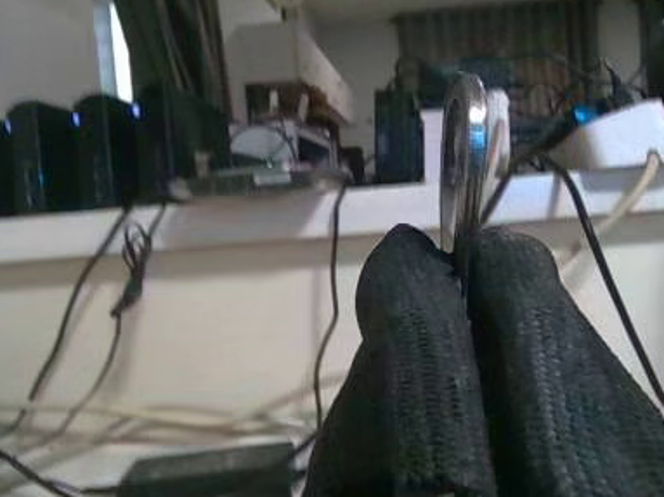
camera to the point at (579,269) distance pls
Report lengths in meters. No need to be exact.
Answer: 0.55
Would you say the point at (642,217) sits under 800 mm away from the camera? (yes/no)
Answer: Yes
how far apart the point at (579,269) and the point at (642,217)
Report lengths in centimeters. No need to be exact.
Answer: 7
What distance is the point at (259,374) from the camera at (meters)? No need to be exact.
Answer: 0.59
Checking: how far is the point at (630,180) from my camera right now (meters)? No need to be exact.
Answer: 0.51
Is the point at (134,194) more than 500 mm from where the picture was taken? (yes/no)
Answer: Yes
